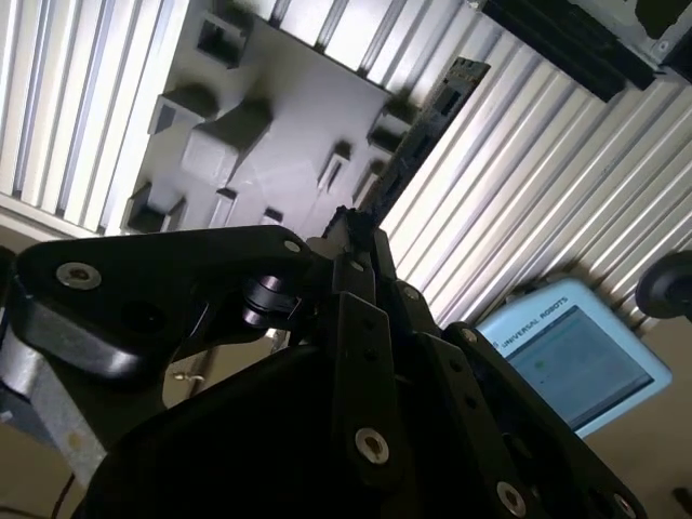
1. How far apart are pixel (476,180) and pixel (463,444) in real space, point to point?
35.7 cm
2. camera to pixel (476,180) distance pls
39.6 cm
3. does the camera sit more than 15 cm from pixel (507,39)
yes
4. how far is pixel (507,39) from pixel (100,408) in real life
37.7 cm
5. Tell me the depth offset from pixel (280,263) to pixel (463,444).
-3.2 cm
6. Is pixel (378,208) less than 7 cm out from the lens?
no
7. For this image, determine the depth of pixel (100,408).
6.3 cm
